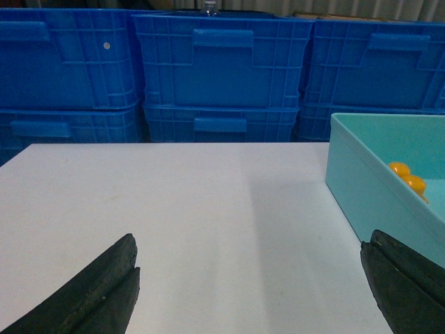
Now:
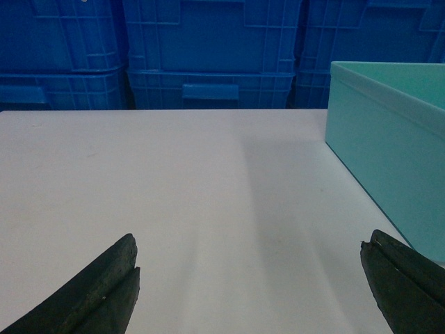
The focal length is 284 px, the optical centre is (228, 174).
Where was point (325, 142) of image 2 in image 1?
[325, 182]
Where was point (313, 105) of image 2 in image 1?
[317, 134]
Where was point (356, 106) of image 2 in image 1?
[351, 161]
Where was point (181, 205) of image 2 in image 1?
[195, 250]
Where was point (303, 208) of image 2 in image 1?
[302, 255]
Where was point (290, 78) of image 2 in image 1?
[295, 113]
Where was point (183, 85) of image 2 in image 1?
[194, 119]
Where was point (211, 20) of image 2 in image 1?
[222, 62]
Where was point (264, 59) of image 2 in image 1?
[270, 95]
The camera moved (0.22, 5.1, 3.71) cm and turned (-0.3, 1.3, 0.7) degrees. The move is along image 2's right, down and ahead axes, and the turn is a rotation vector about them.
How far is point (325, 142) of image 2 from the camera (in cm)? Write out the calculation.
Same point in image 1: (325, 182)
Lens distortion: small
Corrected for the turn = (325, 182) rotated by (0.3, -1.3, -0.7) degrees = (318, 179)
Disparity in y = 179 − 142 = 37 px
Pixels from centre = 179 − 174 = 5 px
Depth = (focal length × move down − pixels from centre × move ahead) / disparity = (284 × 5.1 − 5 × 3.71) / 37 = (1448.4 − 18.55) / 37 = 1429.85 / 37 = 38.6 cm
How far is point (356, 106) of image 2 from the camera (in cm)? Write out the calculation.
Same point in image 1: (351, 161)
Lens distortion: small
Corrected for the turn = (351, 161) rotated by (0.3, -1.3, -0.7) degrees = (343, 158)
Disparity in y = 158 − 106 = 52 px
Pixels from centre = 158 − 174 = -16 px
Depth = (focal length × move down − pixels from centre × move ahead) / disparity = (284 × 5.1 − (-16) × 3.71) / 52 = (1448.4 − (-59.36)) / 52 = 1507.76 / 52 = 29.0 cm
